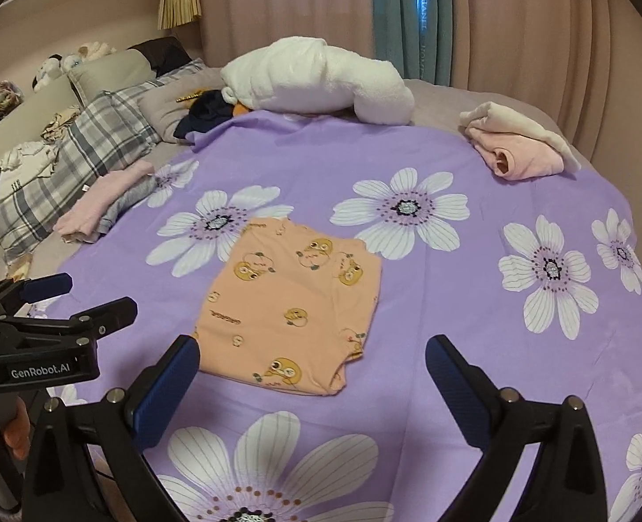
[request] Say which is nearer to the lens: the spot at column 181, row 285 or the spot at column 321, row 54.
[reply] The spot at column 181, row 285.
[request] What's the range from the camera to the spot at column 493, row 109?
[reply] 40.9 cm.
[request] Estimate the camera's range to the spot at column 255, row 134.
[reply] 61.1 cm.
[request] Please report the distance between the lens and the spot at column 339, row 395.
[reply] 24.4 cm.
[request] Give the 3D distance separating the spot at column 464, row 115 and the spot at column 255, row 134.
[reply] 54.2 cm.
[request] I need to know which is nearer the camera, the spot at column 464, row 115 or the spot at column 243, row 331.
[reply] The spot at column 243, row 331.
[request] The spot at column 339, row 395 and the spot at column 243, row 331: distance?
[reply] 11.9 cm.
